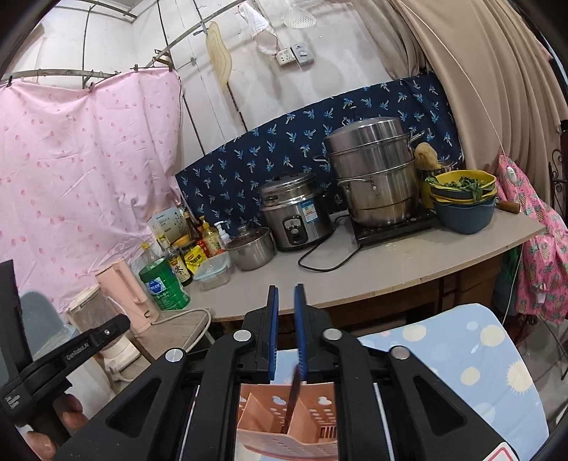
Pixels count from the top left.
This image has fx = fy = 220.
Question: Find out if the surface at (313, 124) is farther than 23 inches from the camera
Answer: yep

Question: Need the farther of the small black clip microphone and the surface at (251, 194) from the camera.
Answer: no small black clip microphone in view

